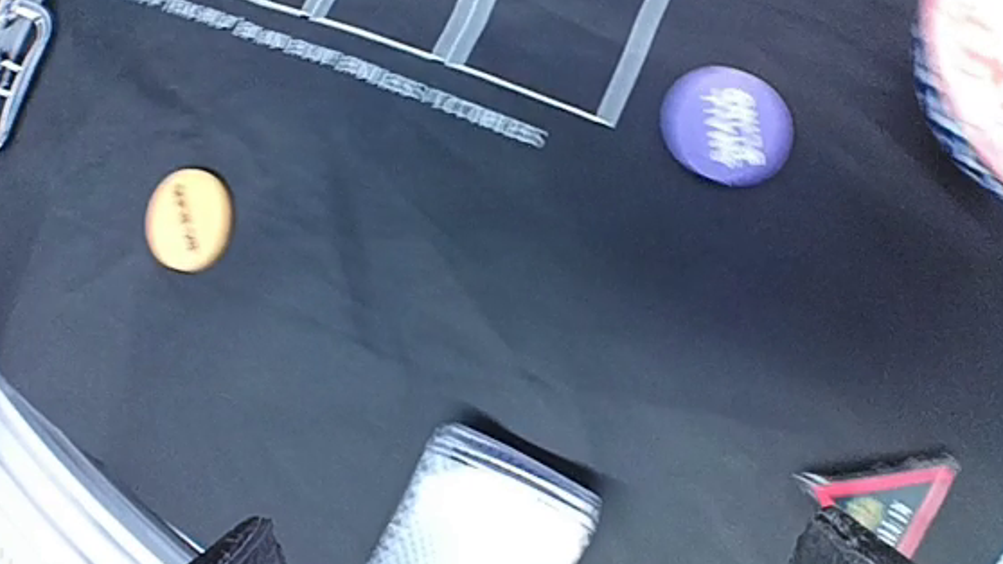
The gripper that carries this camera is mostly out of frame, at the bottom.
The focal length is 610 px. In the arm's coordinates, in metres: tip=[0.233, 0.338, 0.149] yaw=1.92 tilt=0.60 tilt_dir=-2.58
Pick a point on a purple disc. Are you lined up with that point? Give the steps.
Purple disc: at (728, 128)
Where the gripper would land if it went straight down: (591, 430)
Gap right in the image: about 0.058 m
Gap up in the image: about 0.115 m
Image right, in the arm's axes = (cos(yaw), sin(yaw)) = (cos(1.92), sin(1.92)) = (-0.342, 0.940)
Image up, in the arm's axes = (-sin(yaw), cos(yaw)) = (-0.940, -0.342)
Move = gap right * image right + gap up * image up = 0.058 * (-0.342, 0.940) + 0.115 * (-0.940, -0.342) = (-0.128, 0.015) m
Target = tip + move = (0.233, 0.338) + (-0.128, 0.015) = (0.105, 0.353) m
Distance to move = sqrt((-0.128)^2 + 0.015^2) = 0.129 m
Lined up (within 0.02 m)? 0.129 >= 0.02, so no
